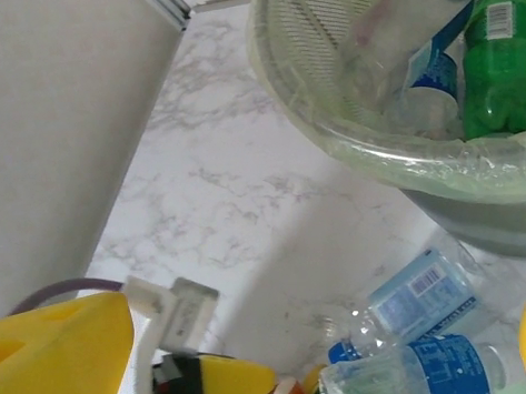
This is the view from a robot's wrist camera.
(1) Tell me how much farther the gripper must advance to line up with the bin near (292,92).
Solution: About 0.149 m.
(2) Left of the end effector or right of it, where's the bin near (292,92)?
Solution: Left.
